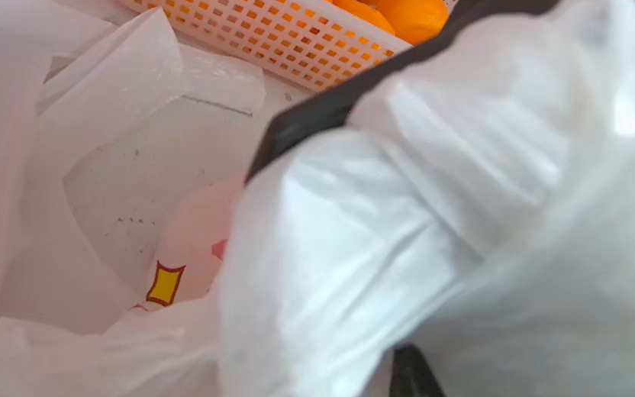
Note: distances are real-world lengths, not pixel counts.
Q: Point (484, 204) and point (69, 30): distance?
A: approx 0.333 m
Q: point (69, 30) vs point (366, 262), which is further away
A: Point (69, 30) sits farther back.
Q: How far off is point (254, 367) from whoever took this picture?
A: 0.066 m, roughly.
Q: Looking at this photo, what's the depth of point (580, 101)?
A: Estimated at 0.058 m.
